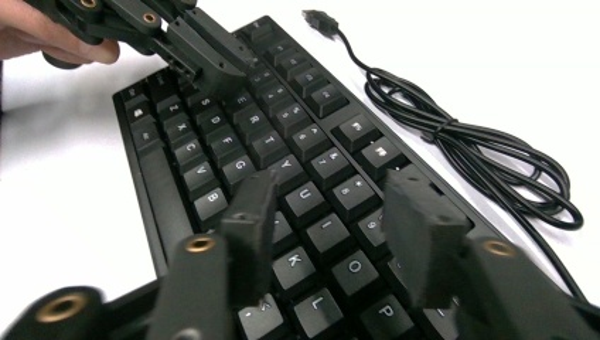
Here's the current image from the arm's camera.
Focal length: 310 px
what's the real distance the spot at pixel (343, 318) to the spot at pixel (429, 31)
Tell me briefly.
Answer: Straight line: 20.1 cm.
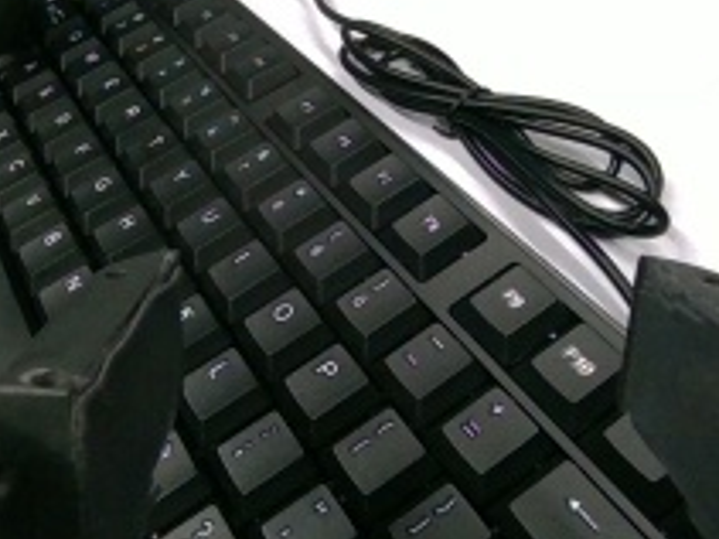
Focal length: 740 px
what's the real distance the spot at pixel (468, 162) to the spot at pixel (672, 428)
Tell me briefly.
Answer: Straight line: 13.4 cm.
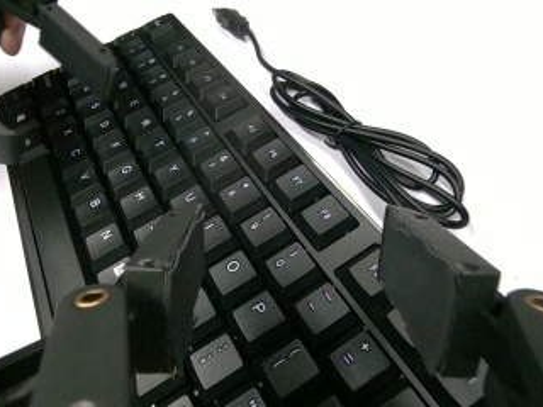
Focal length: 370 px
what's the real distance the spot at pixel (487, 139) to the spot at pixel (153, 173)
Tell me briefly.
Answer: Straight line: 15.9 cm.
